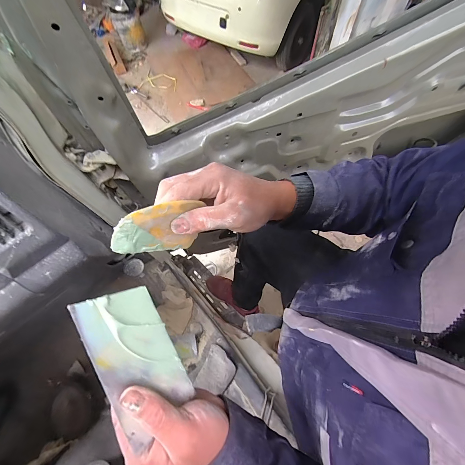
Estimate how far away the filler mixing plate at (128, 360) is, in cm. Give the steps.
Edges: (78, 302), (148, 449)
Real size ≈ 16.2 cm
Size in the image = sqrt((148 - 78)^2 + (449 - 302)^2) = 163 px
Focal length ≈ 250 px
Depth = focal length * real size / size in the image = 250 * 16.2 / 163 = 24.8 cm
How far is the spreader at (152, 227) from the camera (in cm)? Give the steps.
Edges: (110, 242), (197, 234)
Real size ≈ 9.2 cm
Size in the image = sqrt((197 - 110)^2 + (242 - 234)^2) = 87 px
Depth = focal length * real size / size in the image = 250 * 9.2 / 87 = 26.4 cm
